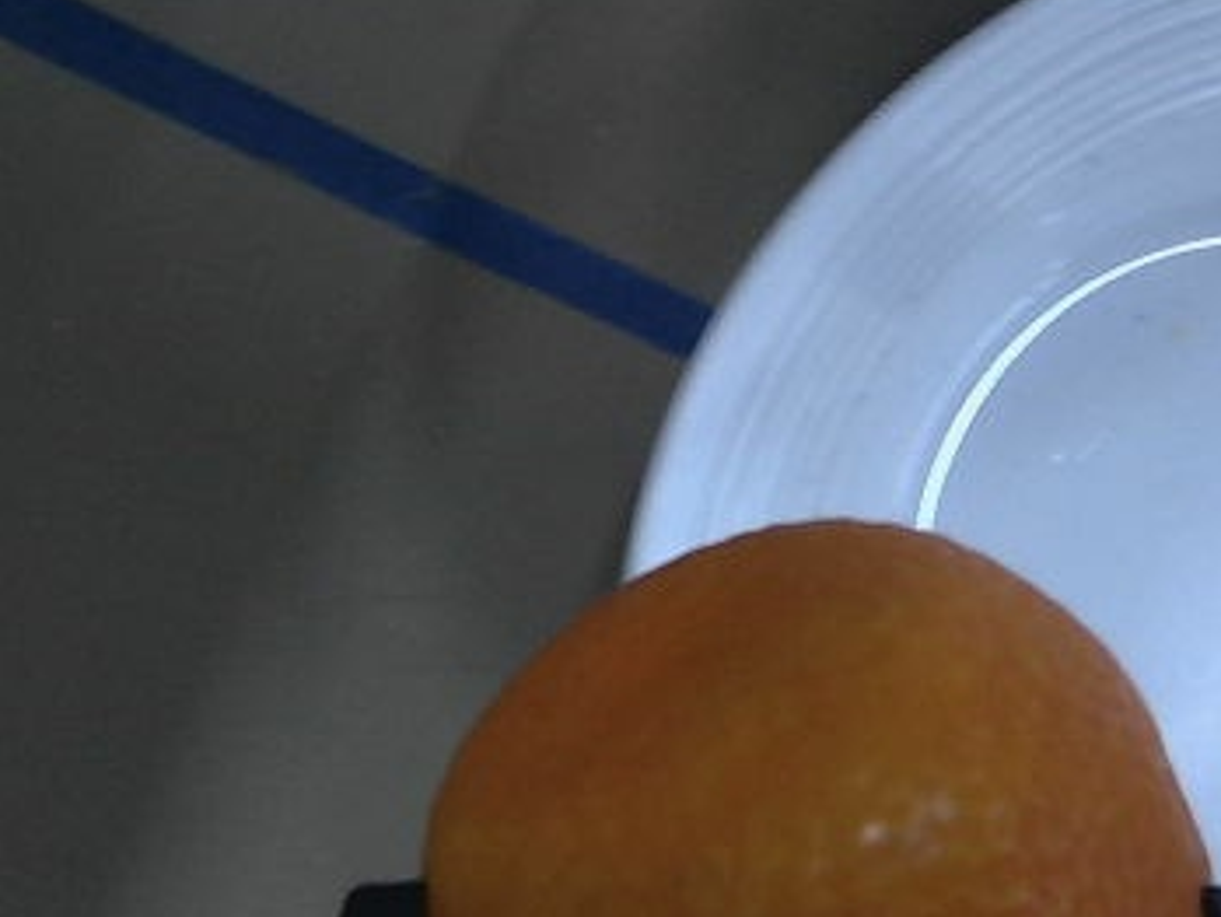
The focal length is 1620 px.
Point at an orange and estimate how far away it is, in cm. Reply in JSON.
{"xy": [820, 859], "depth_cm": 13.2}
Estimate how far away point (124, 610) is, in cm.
25.2
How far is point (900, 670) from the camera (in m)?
0.140
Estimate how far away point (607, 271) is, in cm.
25.4
